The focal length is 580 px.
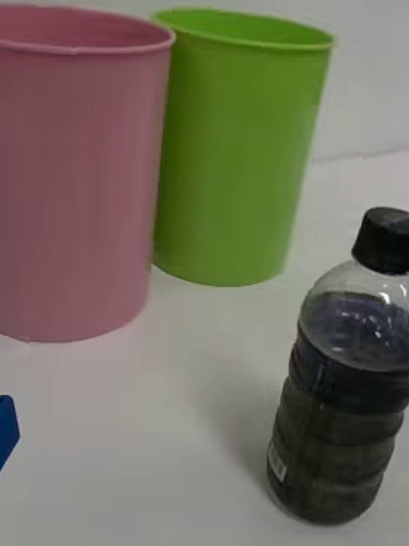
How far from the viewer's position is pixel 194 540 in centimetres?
32.4

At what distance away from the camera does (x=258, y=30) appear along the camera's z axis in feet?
1.83

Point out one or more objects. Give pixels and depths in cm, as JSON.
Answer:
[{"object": "cap", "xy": [390, 237], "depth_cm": 26.1}]

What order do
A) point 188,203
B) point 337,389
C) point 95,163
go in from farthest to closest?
point 188,203
point 95,163
point 337,389

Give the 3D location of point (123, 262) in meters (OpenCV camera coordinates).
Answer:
(-0.061, -0.008, 0.447)

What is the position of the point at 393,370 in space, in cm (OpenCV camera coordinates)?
(9.1, 4.7, 27.8)

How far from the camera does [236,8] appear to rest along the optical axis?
2.064 feet

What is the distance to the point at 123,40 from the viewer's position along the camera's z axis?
466 mm

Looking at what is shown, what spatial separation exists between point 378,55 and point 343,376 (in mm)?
642

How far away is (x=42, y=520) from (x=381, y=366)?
8.01 inches

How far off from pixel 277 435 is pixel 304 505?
0.04m

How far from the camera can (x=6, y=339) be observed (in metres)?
0.46

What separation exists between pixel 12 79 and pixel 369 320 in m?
0.25

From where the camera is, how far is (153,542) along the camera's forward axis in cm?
32.2

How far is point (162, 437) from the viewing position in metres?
0.39

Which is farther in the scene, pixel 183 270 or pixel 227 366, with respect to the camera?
pixel 183 270

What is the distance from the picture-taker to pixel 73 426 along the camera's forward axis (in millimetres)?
390

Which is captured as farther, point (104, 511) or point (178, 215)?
point (178, 215)
